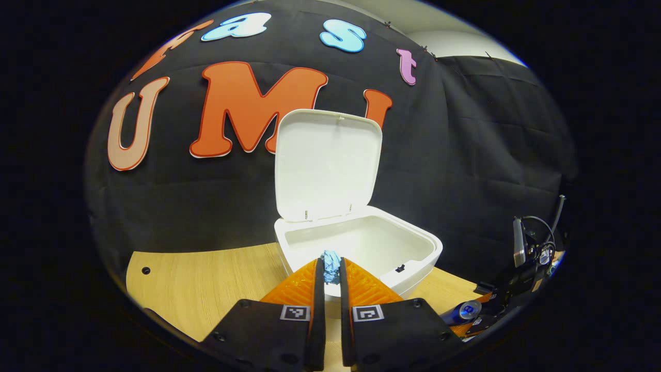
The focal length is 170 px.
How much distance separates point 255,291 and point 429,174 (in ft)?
3.191

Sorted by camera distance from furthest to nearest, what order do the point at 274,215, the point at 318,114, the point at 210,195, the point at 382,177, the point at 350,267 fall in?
the point at 382,177
the point at 274,215
the point at 210,195
the point at 318,114
the point at 350,267

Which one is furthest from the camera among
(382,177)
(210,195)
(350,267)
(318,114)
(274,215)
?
(382,177)

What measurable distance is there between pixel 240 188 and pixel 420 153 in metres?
0.858

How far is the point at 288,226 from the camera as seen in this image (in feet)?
0.856

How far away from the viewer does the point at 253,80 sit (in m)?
0.309

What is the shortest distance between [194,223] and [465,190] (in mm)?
1176

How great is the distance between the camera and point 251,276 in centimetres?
38.7

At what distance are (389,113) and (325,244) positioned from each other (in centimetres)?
60.7

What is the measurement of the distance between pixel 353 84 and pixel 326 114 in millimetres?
371

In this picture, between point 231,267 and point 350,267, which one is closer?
point 350,267

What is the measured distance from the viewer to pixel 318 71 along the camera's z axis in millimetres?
379

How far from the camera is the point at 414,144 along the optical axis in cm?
74.1

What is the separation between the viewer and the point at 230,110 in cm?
31.9

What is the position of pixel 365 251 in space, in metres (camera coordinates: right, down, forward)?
(0.076, 0.152, 0.331)

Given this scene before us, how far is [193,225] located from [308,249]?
39.4 cm

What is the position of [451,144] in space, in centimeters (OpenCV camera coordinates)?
(68.8, -28.9, 72.5)

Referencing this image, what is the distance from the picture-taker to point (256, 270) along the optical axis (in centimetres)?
41.6

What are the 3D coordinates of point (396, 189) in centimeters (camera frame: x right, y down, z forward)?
(33.3, -0.1, 77.8)

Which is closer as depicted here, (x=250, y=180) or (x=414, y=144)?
(x=250, y=180)

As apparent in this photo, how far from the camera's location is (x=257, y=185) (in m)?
0.456

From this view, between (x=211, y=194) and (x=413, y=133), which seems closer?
(x=211, y=194)

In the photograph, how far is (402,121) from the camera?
0.642 metres
